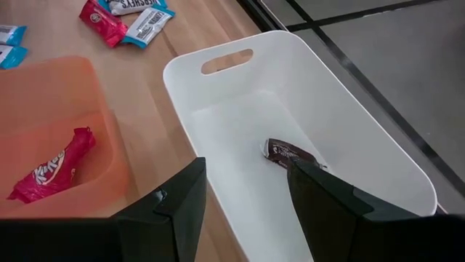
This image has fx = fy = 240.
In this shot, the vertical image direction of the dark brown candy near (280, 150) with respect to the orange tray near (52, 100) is down.
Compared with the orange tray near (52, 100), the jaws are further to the right in the image.
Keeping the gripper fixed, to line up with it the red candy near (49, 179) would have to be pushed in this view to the right.
